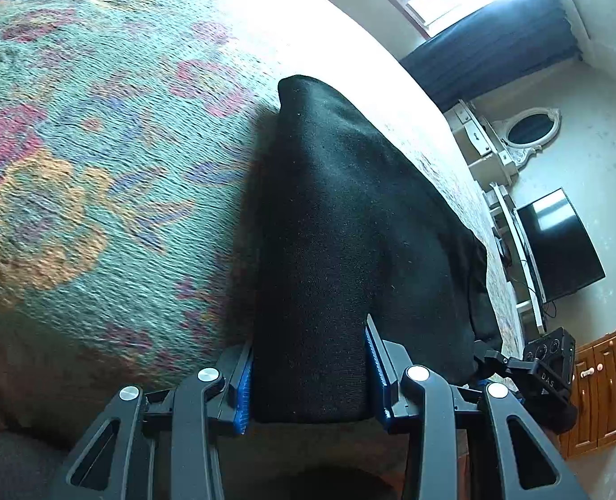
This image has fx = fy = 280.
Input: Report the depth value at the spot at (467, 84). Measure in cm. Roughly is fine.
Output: About 250 cm
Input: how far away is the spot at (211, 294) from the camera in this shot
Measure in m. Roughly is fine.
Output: About 0.12 m
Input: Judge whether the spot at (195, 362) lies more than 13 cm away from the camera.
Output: No
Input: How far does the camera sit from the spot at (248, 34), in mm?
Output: About 253 mm
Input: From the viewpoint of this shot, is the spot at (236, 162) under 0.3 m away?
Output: Yes
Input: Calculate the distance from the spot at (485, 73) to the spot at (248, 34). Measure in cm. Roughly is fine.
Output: About 358 cm
